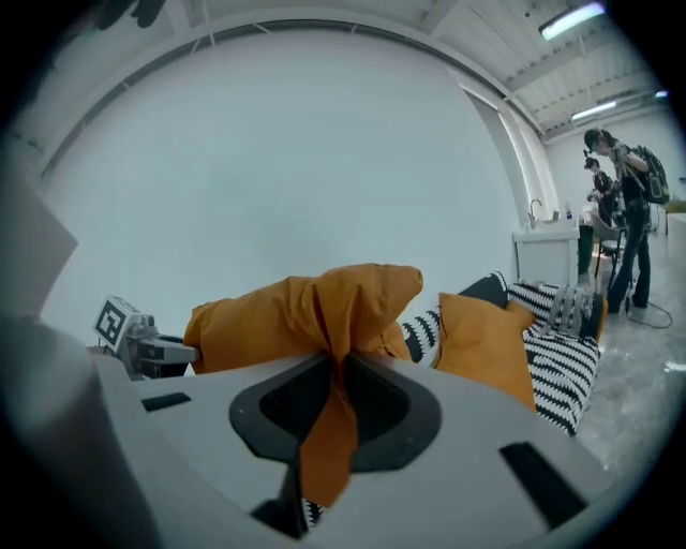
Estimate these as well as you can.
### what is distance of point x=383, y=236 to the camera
roughly 60.2 cm

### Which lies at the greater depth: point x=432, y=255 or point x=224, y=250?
point x=432, y=255

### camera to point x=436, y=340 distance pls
roughly 57.2 cm

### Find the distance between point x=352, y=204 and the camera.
roughly 56.7 cm

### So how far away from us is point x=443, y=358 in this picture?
roughly 42.3 cm

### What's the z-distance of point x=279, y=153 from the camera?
roughly 49.0 cm

